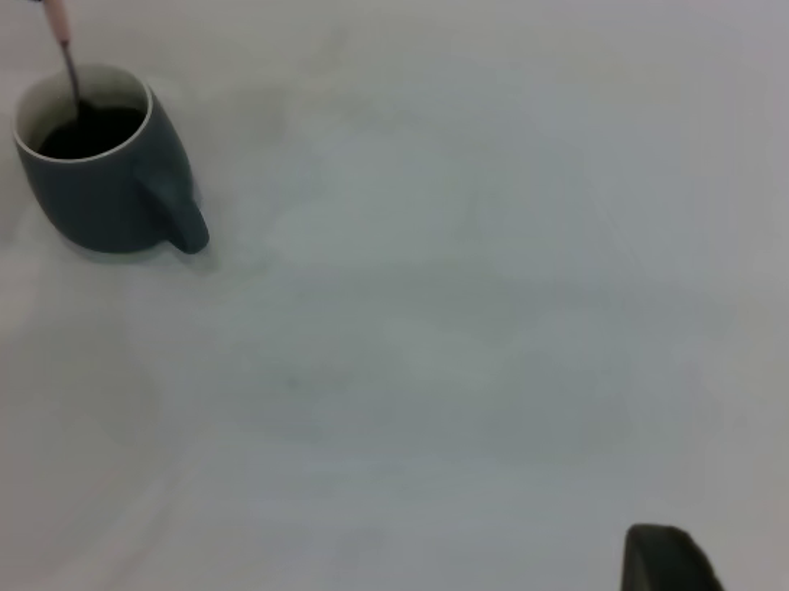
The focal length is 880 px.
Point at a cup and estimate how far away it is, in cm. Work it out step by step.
Pixel: (100, 201)
Edge pixels: (37, 196), (180, 143)
Span in pixels = √((180 − 37)² + (196 − 143)²) = 153 px
Real span ≈ 9.1 cm
Depth = focal length × real span / span in pixels = 880 × 9.1 / 153 = 52.3 cm
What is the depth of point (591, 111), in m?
0.64
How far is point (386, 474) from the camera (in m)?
0.50
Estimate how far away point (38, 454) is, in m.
0.51
